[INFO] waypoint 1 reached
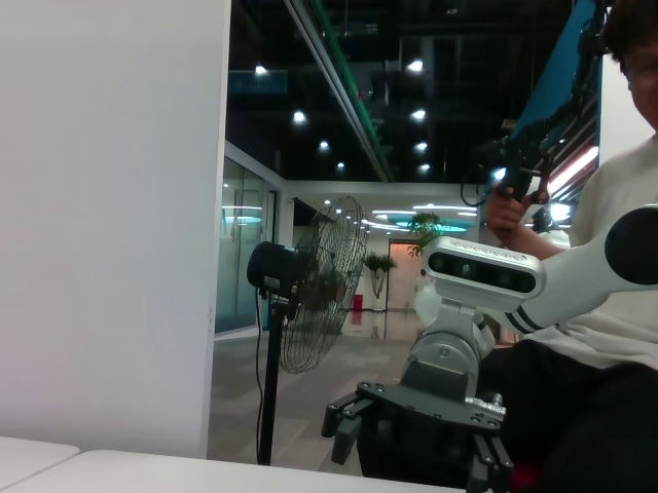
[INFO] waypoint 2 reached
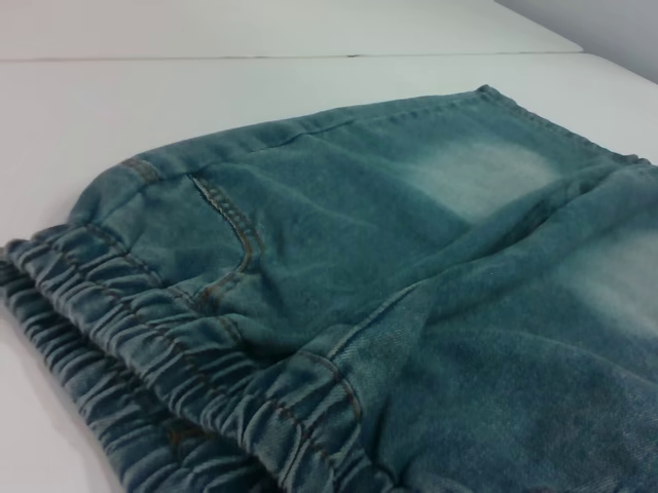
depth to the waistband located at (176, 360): 0.23 m
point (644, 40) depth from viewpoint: 0.90 m
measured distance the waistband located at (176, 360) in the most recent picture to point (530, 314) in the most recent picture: 0.18 m
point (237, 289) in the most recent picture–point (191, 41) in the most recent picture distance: 0.31 m
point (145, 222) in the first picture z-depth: 0.95 m
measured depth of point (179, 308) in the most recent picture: 0.26 m
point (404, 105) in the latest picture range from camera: 0.52 m
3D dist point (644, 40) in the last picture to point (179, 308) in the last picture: 0.89 m
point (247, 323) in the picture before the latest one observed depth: 7.79 m
